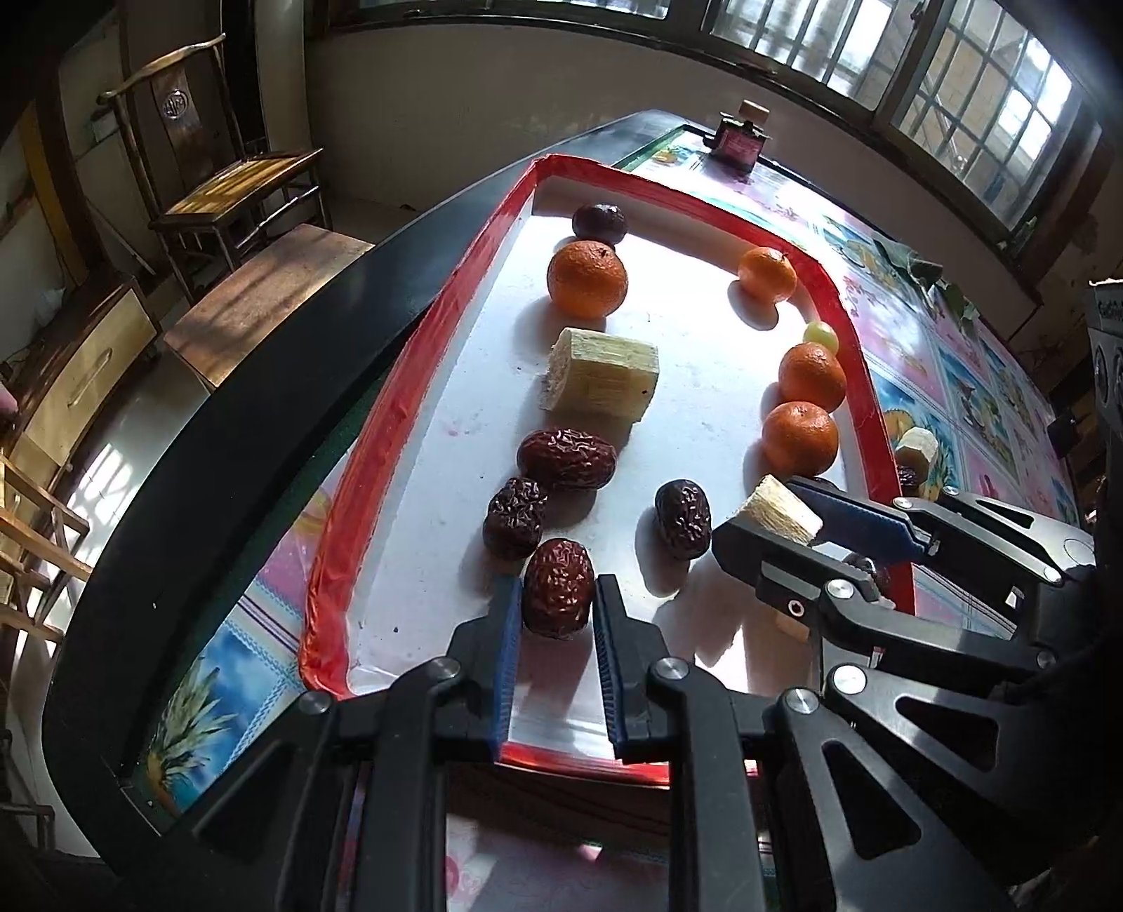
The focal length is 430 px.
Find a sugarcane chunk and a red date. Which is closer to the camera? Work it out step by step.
Sugarcane chunk: at (604, 378), depth ≈ 14.6 cm
Red date: at (557, 586), depth ≈ 11.6 cm
Depths: 11.6 < 14.6
Closer to the camera: red date
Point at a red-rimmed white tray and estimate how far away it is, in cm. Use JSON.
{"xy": [365, 449], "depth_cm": 11.5}
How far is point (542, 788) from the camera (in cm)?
10.6
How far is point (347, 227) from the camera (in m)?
1.378
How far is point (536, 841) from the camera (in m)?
0.096
